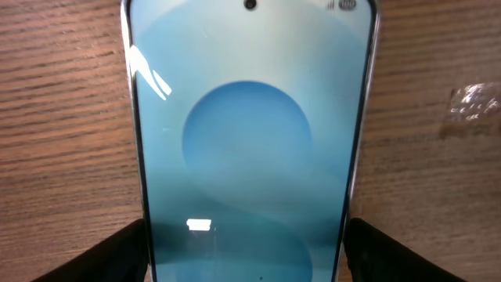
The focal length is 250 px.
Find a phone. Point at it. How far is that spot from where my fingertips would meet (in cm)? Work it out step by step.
Where the fingertips would meet: pixel (248, 231), depth ≈ 9.5 cm
Phone: pixel (249, 69), depth ≈ 7.2 cm
Ahead = object depth - fingertip depth = 7.2 - 9.5 = -2.3 cm
Right of the fingertips ≈ 0.0 cm
Down from the fingertips ≈ -5.4 cm
Distance = √(ahead² + right² + down²) = √((-2.3)² + 0.0² + (-5.4)²) = 5.9 cm
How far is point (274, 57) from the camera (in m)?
0.07
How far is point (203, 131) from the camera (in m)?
0.08
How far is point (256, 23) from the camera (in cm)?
6.9
